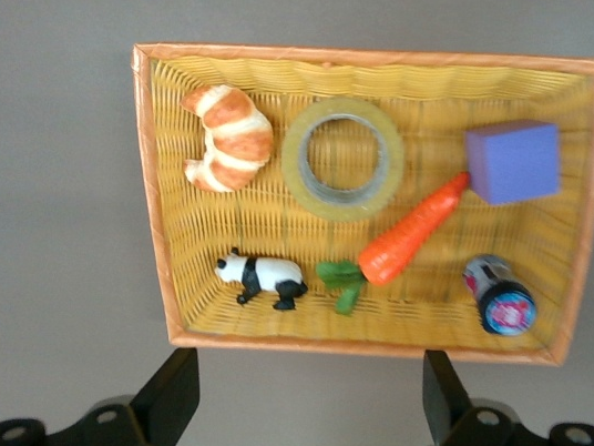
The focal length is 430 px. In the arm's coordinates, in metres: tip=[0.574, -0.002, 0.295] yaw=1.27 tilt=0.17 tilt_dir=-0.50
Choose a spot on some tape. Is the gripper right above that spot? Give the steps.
Tape: at (329, 203)
Where the gripper would land: (334, 218)
Offset right in the image: about -0.004 m
Offset up in the image: about 0.014 m
Image right, in the arm's axes = (cos(yaw), sin(yaw)) = (cos(1.27), sin(1.27)) = (0.296, 0.955)
Image up, in the arm's axes = (-sin(yaw), cos(yaw)) = (-0.955, 0.296)
Move = offset right * image right + offset up * image up = -0.004 * (0.296, 0.955) + 0.014 * (-0.955, 0.296) = (-0.015, 0.000) m
Goal = tip + move = (0.574, -0.002) + (-0.015, 0.000) = (0.559, -0.002) m
Distance to move = sqrt((-0.015)^2 + 0.000^2) = 0.015 m
Lined up (within 0.02 m)? 0.015 < 0.02, so yes
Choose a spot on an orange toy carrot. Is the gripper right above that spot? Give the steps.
Orange toy carrot: at (391, 251)
Where the gripper would land: (334, 218)
Offset right in the image: about 0.054 m
Offset up in the image: about -0.037 m
Image right, in the arm's axes = (cos(yaw), sin(yaw)) = (cos(1.27), sin(1.27)) = (0.296, 0.955)
Image up, in the arm's axes = (-sin(yaw), cos(yaw)) = (-0.955, 0.296)
Move = offset right * image right + offset up * image up = 0.054 * (0.296, 0.955) + (-0.037) * (-0.955, 0.296) = (0.051, 0.041) m
Goal = tip + move = (0.574, -0.002) + (0.051, 0.041) = (0.625, 0.039) m
Distance to move = sqrt(0.051^2 + 0.041^2) = 0.065 m
Lined up (within 0.02 m)? 0.065 >= 0.02, so no
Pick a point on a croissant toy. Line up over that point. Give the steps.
Croissant toy: at (238, 133)
Where the gripper would land: (334, 218)
Offset right in the image: about -0.082 m
Offset up in the image: about 0.079 m
Image right, in the arm's axes = (cos(yaw), sin(yaw)) = (cos(1.27), sin(1.27)) = (0.296, 0.955)
Image up, in the arm's axes = (-sin(yaw), cos(yaw)) = (-0.955, 0.296)
Move = offset right * image right + offset up * image up = -0.082 * (0.296, 0.955) + 0.079 * (-0.955, 0.296) = (-0.100, -0.055) m
Goal = tip + move = (0.574, -0.002) + (-0.100, -0.055) = (0.474, -0.057) m
Distance to move = sqrt((-0.100)^2 + (-0.055)^2) = 0.114 m
Lined up already (within 0.02 m)? 0.114 >= 0.02, so no
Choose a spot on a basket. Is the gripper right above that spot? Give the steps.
Basket: at (438, 95)
Where the gripper would land: (334, 218)
Offset right in the image: about 0.099 m
Offset up in the image: about 0.107 m
Image right, in the arm's axes = (cos(yaw), sin(yaw)) = (cos(1.27), sin(1.27)) = (0.296, 0.955)
Image up, in the arm's axes = (-sin(yaw), cos(yaw)) = (-0.955, 0.296)
Move = offset right * image right + offset up * image up = 0.099 * (0.296, 0.955) + 0.107 * (-0.955, 0.296) = (-0.073, 0.126) m
Goal = tip + move = (0.574, -0.002) + (-0.073, 0.126) = (0.501, 0.124) m
Distance to move = sqrt((-0.073)^2 + 0.126^2) = 0.146 m
Lined up (within 0.02 m)? 0.146 >= 0.02, so no
